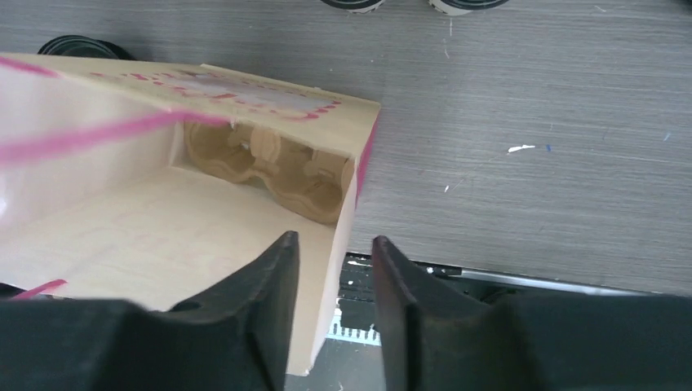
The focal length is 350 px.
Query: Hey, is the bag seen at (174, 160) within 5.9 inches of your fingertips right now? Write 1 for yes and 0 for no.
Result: 0
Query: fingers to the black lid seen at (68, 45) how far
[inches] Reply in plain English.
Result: About 15.2 inches straight-line.
